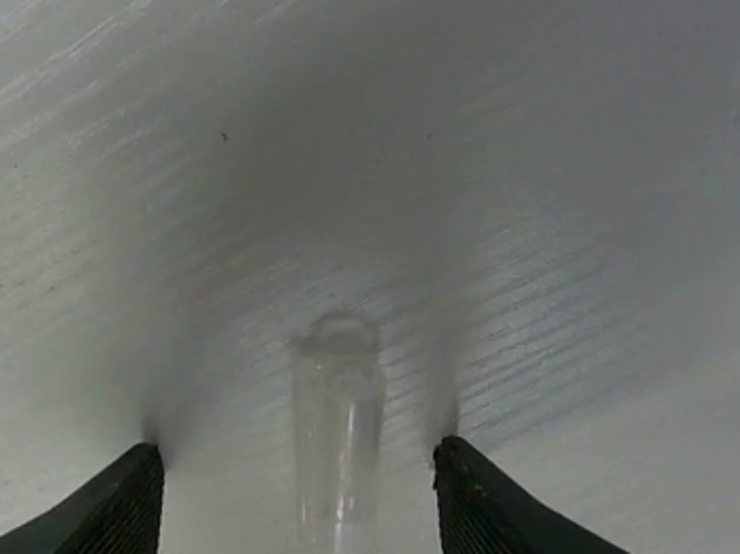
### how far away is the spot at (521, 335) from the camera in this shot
The depth is 13.8 centimetres.

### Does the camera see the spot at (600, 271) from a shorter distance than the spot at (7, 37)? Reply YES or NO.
NO.

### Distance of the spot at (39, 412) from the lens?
The spot at (39, 412) sits about 13.9 centimetres away.

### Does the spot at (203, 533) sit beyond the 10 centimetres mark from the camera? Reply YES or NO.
YES.

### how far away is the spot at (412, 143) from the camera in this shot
11.9 centimetres from the camera.

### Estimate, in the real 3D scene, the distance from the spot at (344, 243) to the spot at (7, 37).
Around 5.4 centimetres.

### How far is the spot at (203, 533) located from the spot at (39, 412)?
Close to 4.1 centimetres.

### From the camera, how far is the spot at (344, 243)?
The spot at (344, 243) sits about 12.7 centimetres away.

